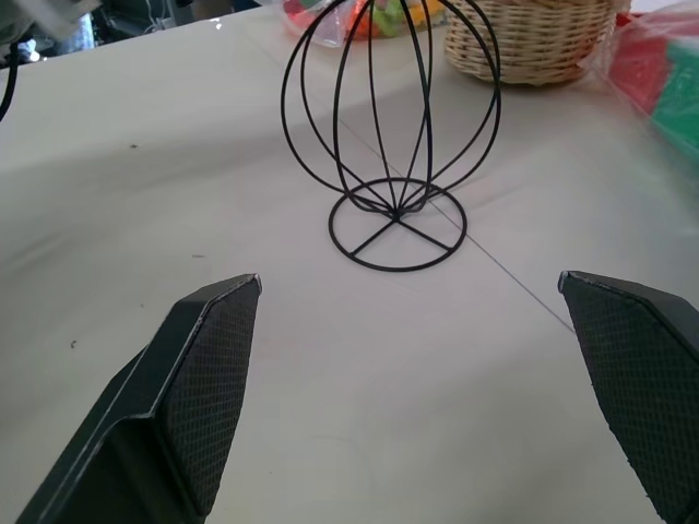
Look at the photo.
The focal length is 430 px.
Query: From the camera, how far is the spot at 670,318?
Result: 2.7 inches.
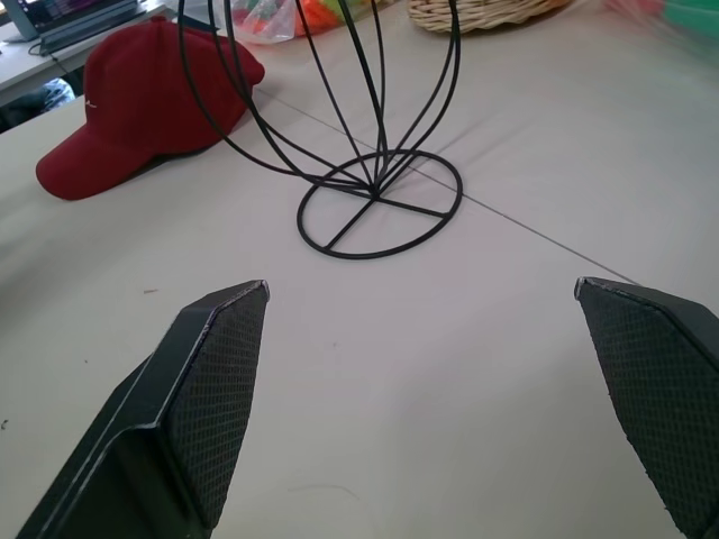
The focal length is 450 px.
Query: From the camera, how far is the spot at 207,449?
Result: 2.7 inches.
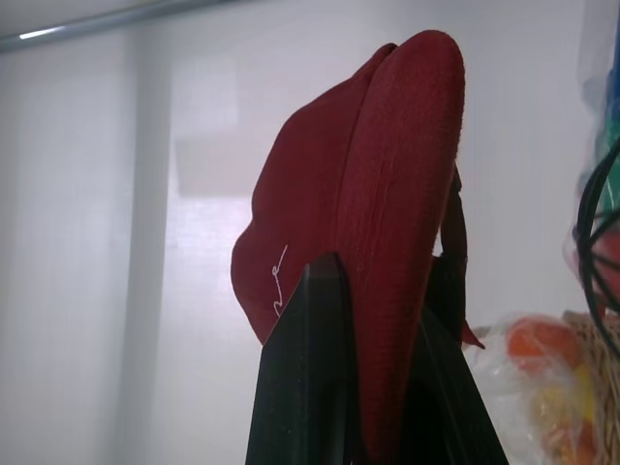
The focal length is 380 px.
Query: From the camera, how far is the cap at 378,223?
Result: 2.7 inches.
